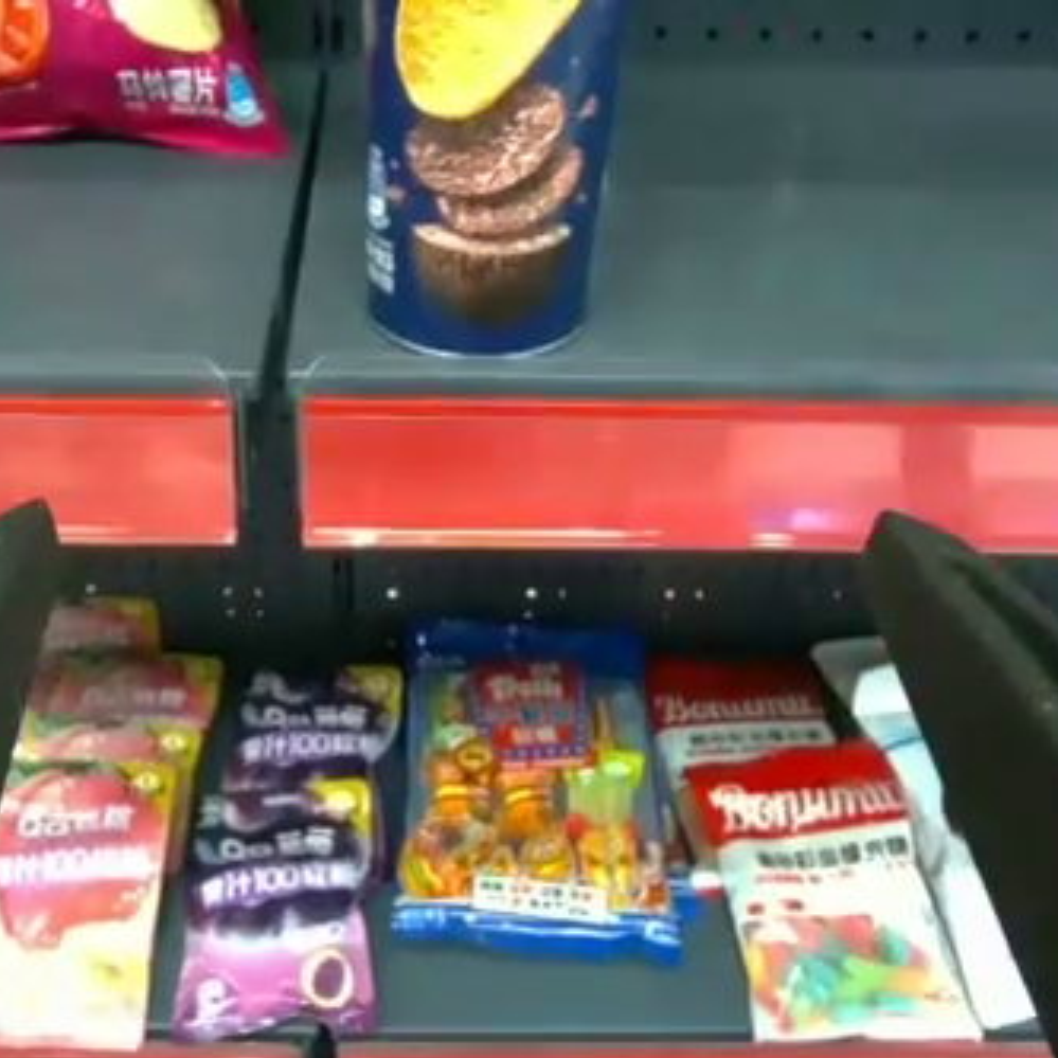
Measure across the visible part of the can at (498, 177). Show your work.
True size ≈ 5.9 cm
Edges: (366, 177), (602, 177)
Size in the image = 602 - 366 = 236 px
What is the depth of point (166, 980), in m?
0.57
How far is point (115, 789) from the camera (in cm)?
61.6
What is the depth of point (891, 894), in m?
0.59
